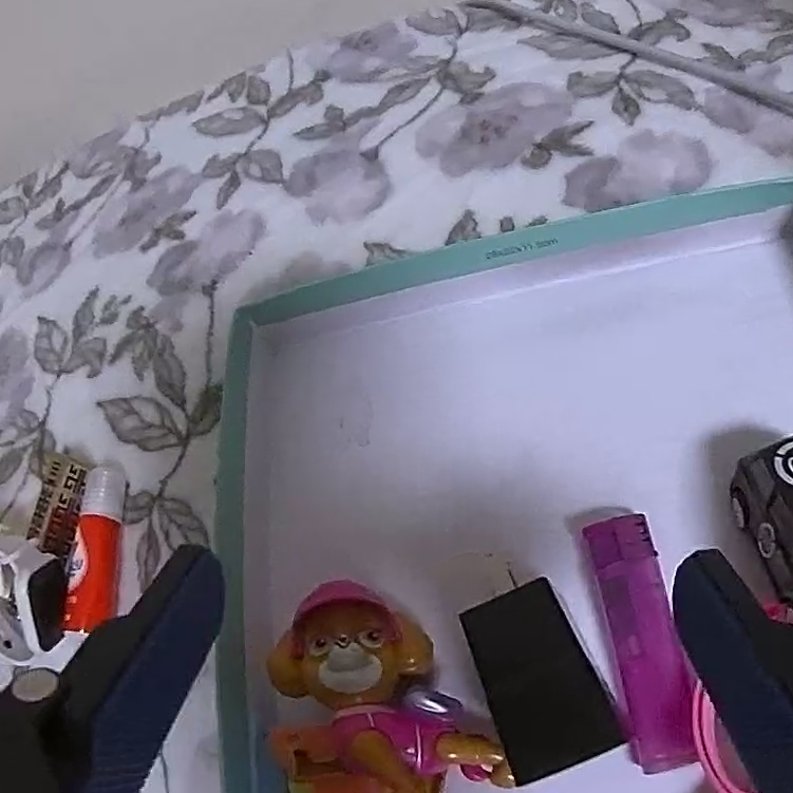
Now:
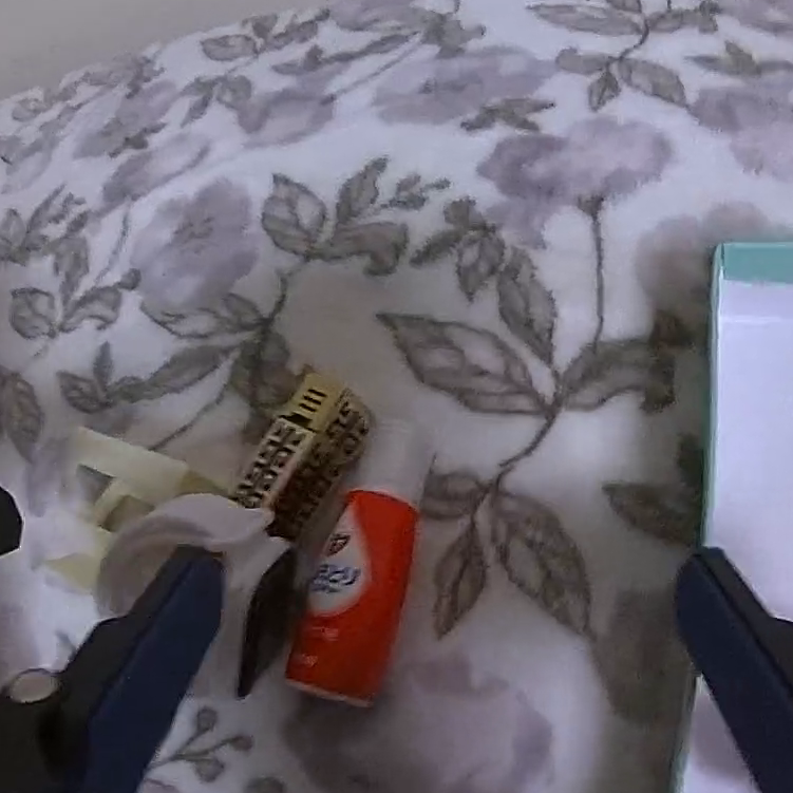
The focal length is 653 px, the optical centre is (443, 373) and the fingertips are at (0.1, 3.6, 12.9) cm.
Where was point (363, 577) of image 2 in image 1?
[85, 564]
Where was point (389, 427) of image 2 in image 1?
[97, 473]
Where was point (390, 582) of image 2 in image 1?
[102, 564]
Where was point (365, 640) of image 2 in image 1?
[94, 600]
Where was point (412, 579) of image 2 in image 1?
[123, 560]
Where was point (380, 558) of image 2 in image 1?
[94, 552]
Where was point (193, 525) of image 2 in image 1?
out of view
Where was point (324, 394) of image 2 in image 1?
[60, 463]
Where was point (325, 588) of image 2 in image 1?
[71, 574]
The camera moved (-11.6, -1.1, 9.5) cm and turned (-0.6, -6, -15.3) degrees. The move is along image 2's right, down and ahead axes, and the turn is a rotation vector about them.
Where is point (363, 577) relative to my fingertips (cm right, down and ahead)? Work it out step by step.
In image 1: (85, 564)
Lens distortion: too large to triangulate
Estimated depth ≈ 14.6 cm
Right of the camera = (x − centre x) × depth ÷ focal length = (363 − 443) × 14.6 ÷ 653 = -1.8 cm
Down from the camera = (y − centre y) × depth ÷ focal length = (577 − 373) × 14.6 ÷ 653 = 4.6 cm
From the fingertips = (right, down, depth) − fingertips = (-1.8, 4.6, 14.6) − (0.1, 3.6, 12.9) = (-1.9, 1.0, 1.7) cm
Would closing now pinch that exact spot? maybe
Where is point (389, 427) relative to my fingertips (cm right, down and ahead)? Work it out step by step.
In image 1: (97, 473)
Lens distortion: too large to triangulate
Estimated depth ≈ 17.1 cm
Right of the camera = (x − centre x) × depth ÷ focal length = (389 − 443) × 17.1 ÷ 653 = -1.4 cm
Down from the camera = (y − centre y) × depth ÷ focal length = (427 − 373) × 17.1 ÷ 653 = 1.4 cm
From the fingertips = (right, down, depth) − fingertips = (-1.4, 1.4, 17.1) − (0.1, 3.6, 12.9) = (-1.5, -2.2, 4.2) cm
Would closing now pinch that exact spot? no
